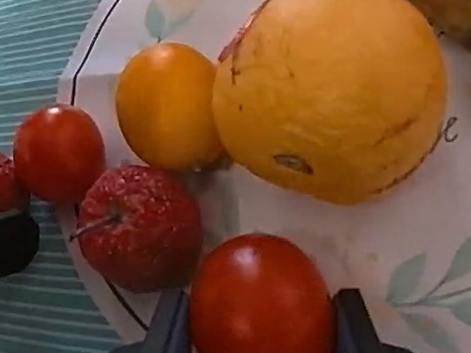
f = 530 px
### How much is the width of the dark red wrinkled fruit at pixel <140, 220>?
3.1 cm

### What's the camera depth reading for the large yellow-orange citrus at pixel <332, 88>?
10.3 cm

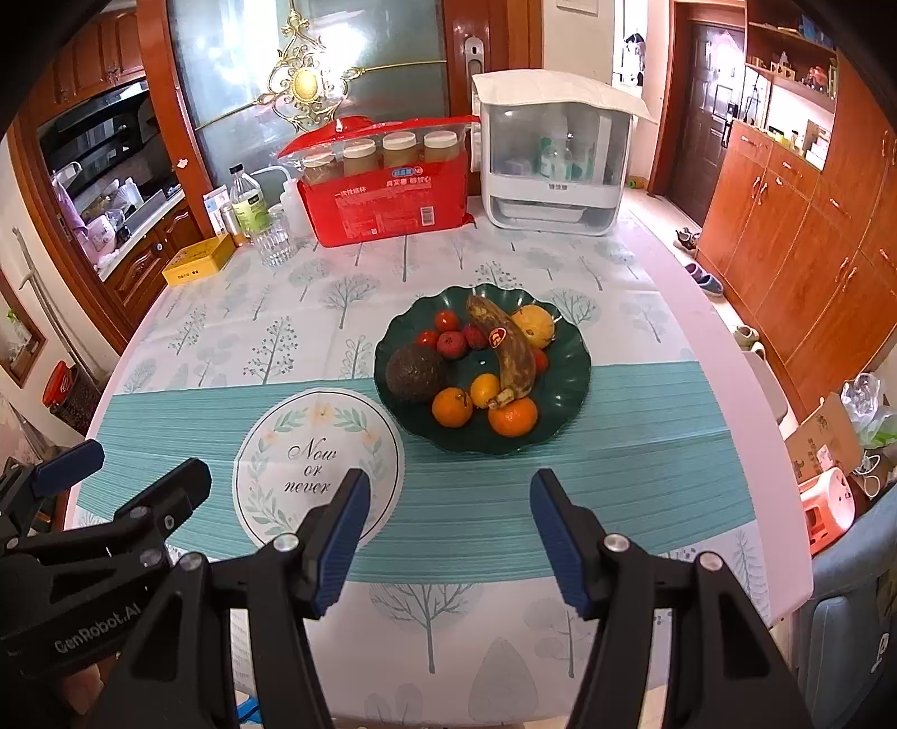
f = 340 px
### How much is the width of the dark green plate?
24.0 cm

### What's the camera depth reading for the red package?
52.1 cm

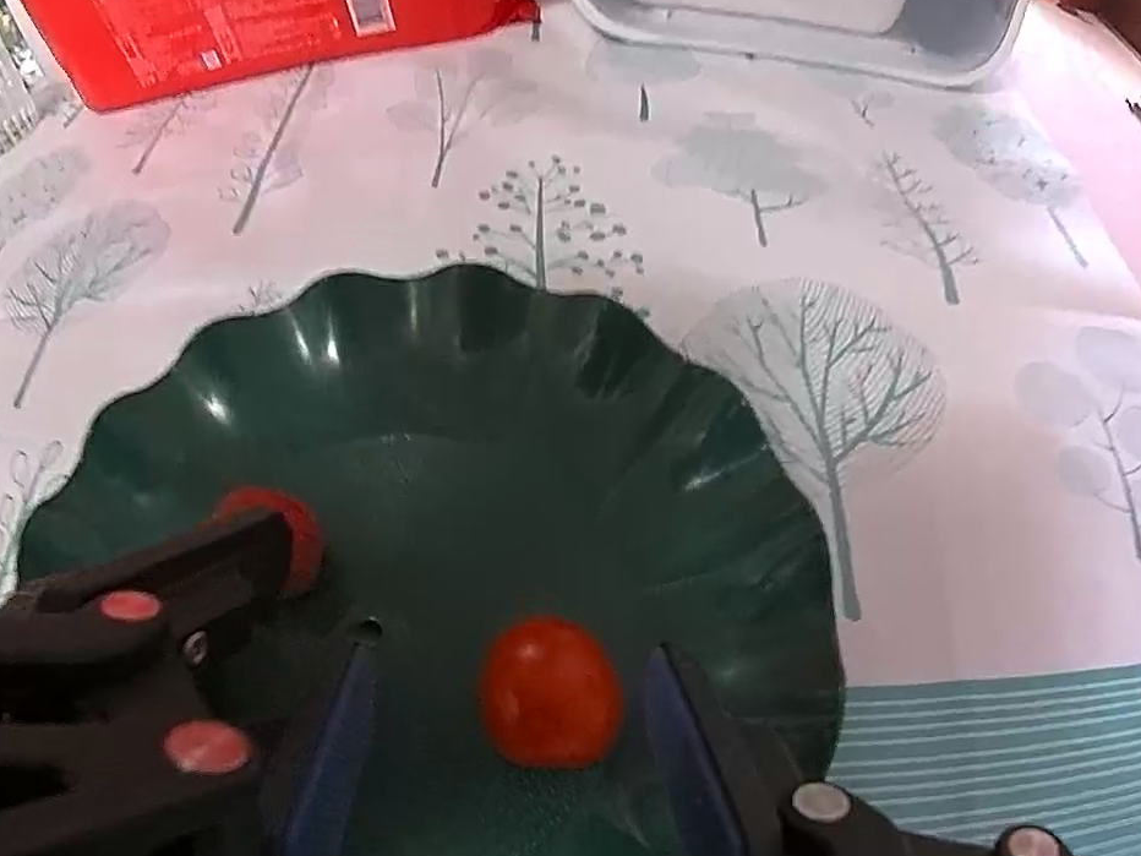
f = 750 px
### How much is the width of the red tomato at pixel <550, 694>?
3.3 cm

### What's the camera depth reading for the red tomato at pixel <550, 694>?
16.4 cm

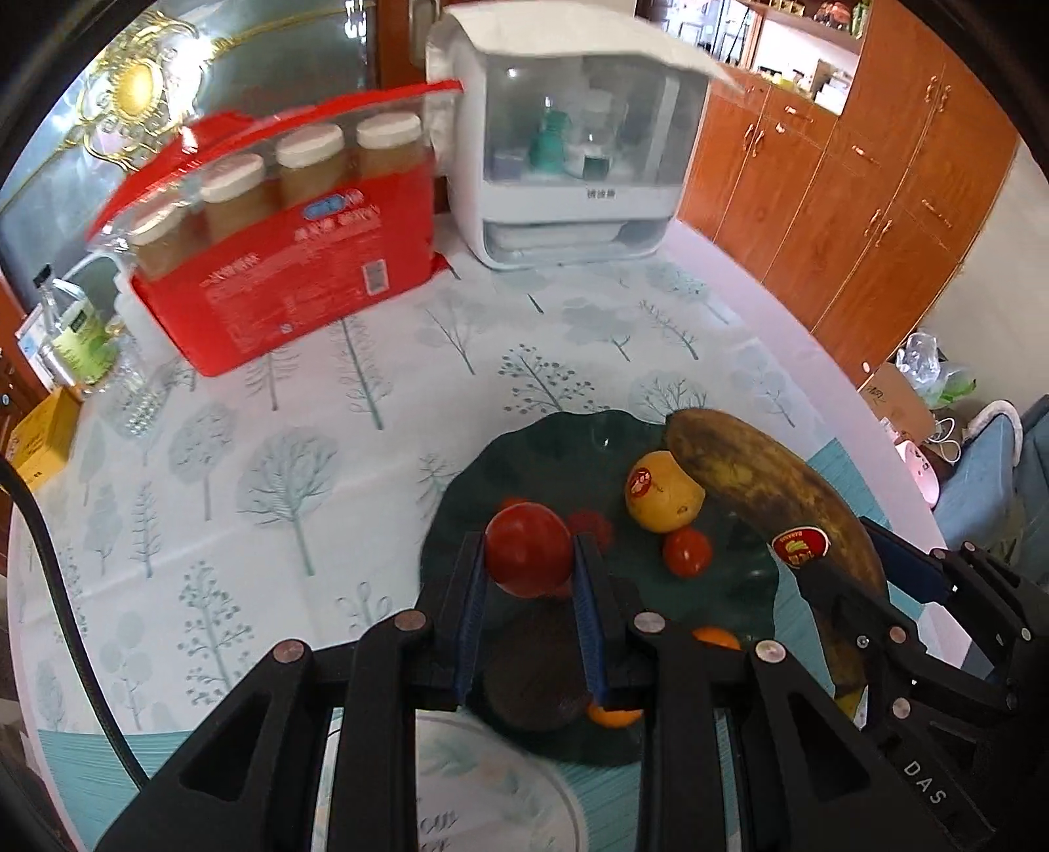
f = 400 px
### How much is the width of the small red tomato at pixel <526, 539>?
2.5 cm

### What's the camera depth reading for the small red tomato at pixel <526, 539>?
10.9 cm

